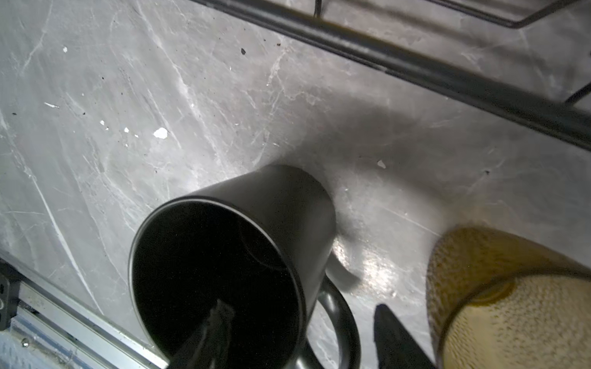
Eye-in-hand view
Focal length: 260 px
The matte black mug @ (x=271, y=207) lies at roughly 11.4 centimetres from the camera.
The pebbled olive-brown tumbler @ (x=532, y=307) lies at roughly 14.6 centimetres from the camera.
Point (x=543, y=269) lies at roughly 9.1 centimetres from the camera.
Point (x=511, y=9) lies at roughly 13.6 centimetres from the camera.
